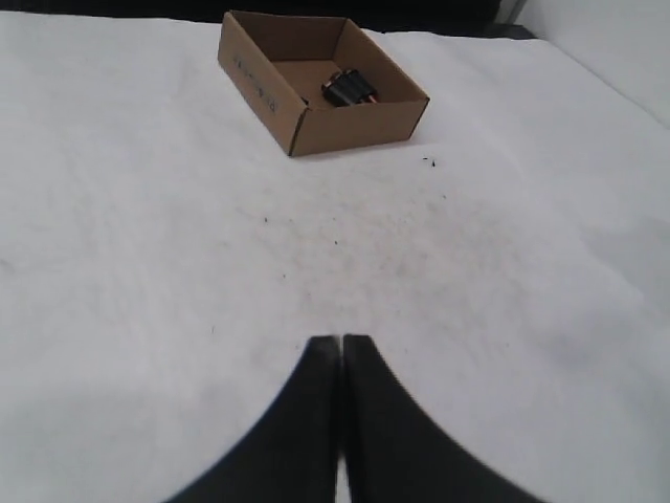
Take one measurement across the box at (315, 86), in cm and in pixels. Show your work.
Physical span ≈ 18.3 cm
Opposite edges: (232, 81), (424, 94)
Span in pixels = √((424 - 232)² + (94 - 81)²) = 192 px
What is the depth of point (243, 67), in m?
0.478
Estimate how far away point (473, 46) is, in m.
0.770
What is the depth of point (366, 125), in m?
0.465
